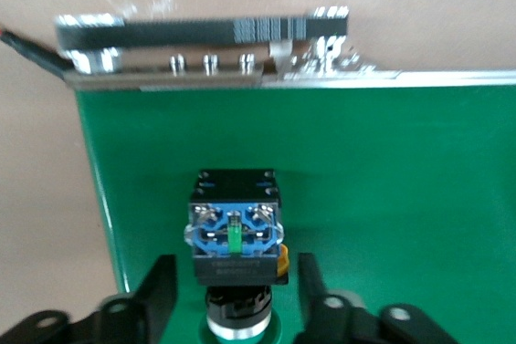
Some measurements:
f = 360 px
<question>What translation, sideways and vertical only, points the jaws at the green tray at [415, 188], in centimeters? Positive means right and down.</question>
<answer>[8.0, -4.0]</answer>
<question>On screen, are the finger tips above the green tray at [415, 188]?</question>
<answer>no</answer>
